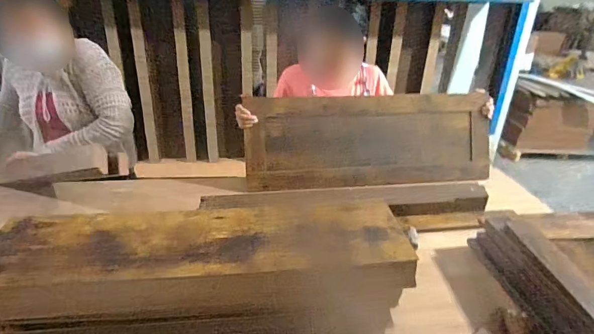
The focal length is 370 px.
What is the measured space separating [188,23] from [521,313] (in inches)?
80.12

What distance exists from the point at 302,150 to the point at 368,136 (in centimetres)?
23.2

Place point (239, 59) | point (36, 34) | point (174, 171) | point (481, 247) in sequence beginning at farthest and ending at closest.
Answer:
point (239, 59) > point (174, 171) > point (36, 34) > point (481, 247)

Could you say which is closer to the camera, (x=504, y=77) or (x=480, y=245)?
(x=480, y=245)

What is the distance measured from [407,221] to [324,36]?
4.539 ft

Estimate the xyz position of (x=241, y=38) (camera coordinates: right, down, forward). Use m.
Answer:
(-0.319, -0.744, 2.146)

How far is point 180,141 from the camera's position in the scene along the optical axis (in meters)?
2.410

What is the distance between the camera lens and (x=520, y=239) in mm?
805

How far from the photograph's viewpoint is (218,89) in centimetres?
228.2

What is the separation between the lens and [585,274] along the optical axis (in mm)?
719

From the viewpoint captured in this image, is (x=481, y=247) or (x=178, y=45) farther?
(x=178, y=45)

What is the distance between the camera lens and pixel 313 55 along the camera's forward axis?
2.150 meters

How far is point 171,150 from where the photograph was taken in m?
2.416

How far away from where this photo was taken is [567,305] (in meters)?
0.680

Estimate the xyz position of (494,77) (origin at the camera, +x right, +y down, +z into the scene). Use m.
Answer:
(1.298, -0.587, 2.437)

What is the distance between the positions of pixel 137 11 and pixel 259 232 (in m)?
1.817

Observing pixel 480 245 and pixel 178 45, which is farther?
pixel 178 45

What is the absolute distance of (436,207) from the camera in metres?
1.075

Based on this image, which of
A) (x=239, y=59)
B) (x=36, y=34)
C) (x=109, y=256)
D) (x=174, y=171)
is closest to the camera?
(x=109, y=256)

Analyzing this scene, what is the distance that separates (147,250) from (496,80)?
2.489 metres

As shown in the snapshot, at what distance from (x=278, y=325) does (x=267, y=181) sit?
1.812 feet

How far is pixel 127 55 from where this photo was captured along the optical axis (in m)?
2.126

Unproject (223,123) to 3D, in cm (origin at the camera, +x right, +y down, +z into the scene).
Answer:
(-47.0, -27.6, 237.8)
